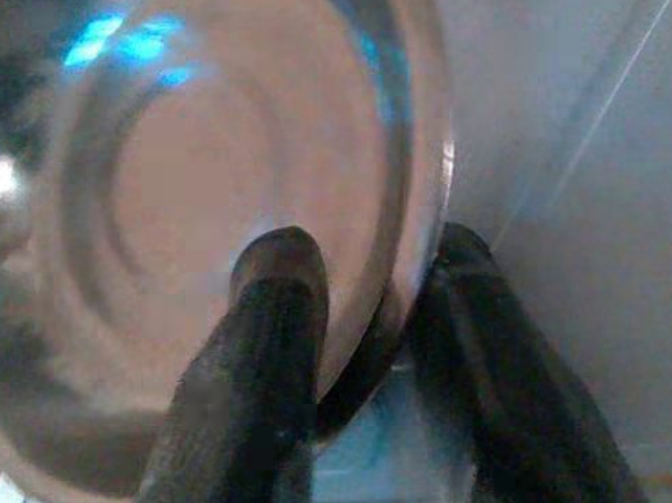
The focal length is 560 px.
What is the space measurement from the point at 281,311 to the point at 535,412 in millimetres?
32

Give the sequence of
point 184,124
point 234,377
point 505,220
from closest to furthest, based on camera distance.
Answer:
point 234,377 < point 505,220 < point 184,124

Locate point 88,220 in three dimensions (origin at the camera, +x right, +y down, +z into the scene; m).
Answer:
(-0.075, -0.009, 0.164)

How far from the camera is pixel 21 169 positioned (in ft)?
0.536

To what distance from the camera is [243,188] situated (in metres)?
0.133

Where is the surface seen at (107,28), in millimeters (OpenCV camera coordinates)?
(-65, -64, 152)

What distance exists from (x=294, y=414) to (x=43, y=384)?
0.120 metres

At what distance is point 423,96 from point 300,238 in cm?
2.8

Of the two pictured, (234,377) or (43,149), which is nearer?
(234,377)

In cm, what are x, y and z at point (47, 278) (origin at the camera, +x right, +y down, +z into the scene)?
(-8.7, 0.8, 16.3)

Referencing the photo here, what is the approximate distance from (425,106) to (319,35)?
54 millimetres

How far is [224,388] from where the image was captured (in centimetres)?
6.2

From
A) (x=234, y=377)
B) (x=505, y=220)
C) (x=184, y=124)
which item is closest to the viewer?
(x=234, y=377)

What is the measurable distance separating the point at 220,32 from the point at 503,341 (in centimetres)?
10.9

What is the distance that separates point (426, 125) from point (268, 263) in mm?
29

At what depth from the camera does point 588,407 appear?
0.063 meters

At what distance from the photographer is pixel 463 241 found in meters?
0.079

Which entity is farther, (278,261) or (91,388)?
(91,388)

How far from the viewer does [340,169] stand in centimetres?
11.4

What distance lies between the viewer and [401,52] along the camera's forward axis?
0.080 meters

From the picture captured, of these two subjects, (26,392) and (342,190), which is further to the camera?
(26,392)

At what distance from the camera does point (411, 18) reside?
79 millimetres

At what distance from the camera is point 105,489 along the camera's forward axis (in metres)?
0.127
